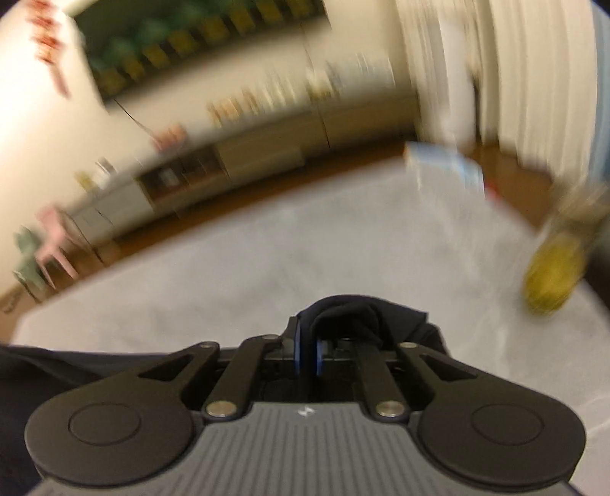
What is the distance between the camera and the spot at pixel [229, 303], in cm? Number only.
37.5
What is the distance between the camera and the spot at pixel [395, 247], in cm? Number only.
37.0
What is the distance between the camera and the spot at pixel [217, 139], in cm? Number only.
144.0
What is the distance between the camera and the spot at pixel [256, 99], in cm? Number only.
164.6
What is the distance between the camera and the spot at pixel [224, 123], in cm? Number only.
149.5
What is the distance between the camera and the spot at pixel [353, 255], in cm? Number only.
38.0
